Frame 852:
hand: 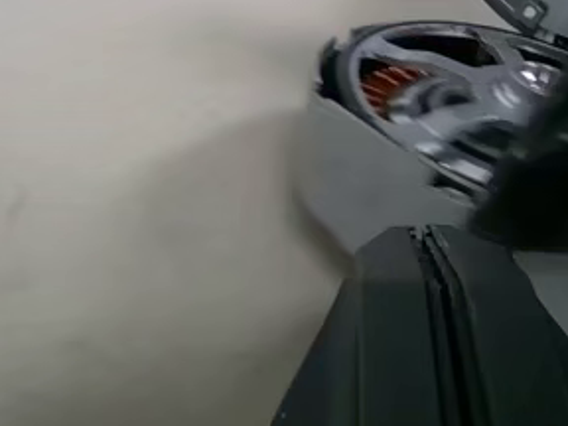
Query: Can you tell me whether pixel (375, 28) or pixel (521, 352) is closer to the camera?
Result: pixel (521, 352)
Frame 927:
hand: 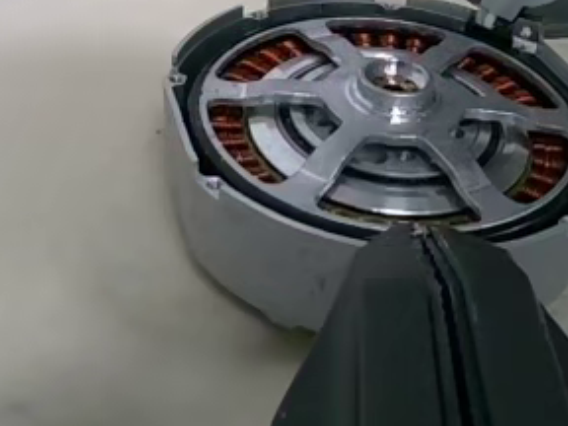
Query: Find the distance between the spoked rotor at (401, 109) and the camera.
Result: 5.9 inches
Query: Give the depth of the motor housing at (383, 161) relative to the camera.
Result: 5.6 inches
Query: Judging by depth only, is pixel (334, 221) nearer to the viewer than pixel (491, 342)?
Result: nope
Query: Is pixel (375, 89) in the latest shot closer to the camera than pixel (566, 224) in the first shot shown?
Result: nope
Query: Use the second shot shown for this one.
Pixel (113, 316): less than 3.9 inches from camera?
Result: nope
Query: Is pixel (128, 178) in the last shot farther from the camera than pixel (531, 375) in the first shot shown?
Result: yep
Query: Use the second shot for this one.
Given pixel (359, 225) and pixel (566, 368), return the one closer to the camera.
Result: pixel (566, 368)
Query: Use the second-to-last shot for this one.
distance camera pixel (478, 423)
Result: 2.4 inches
